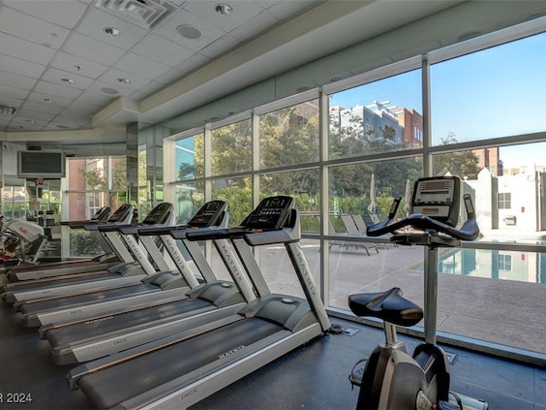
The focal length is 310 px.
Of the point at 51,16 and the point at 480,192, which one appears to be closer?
the point at 480,192

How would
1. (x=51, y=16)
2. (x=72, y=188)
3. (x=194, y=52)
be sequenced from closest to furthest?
1. (x=51, y=16)
2. (x=194, y=52)
3. (x=72, y=188)

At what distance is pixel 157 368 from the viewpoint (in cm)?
220

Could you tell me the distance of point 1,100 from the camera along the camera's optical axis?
19.7 ft

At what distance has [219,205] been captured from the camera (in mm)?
3721

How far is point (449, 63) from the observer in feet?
10.0

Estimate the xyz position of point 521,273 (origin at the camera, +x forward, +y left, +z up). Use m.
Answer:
(2.64, -2.16, -0.60)

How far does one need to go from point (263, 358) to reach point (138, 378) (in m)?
0.87

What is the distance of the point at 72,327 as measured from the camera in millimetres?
3072

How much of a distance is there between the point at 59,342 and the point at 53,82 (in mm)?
4367

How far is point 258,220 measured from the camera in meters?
3.05

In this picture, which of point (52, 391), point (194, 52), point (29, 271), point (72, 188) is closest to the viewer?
point (52, 391)

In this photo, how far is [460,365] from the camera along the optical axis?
2.49m

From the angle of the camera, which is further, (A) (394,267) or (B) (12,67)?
(B) (12,67)

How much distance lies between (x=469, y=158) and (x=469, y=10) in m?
1.31

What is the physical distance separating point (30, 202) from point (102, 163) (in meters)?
1.90

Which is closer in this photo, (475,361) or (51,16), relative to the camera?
(475,361)

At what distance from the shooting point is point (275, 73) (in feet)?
14.1

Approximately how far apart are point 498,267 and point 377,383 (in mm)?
2098

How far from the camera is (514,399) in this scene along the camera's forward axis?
203 cm

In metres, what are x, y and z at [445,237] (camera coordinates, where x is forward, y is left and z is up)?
(1.80, -1.01, -0.19)

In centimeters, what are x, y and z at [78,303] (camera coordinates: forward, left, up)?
(385, 229, -117)

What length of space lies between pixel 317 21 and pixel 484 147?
6.69 feet
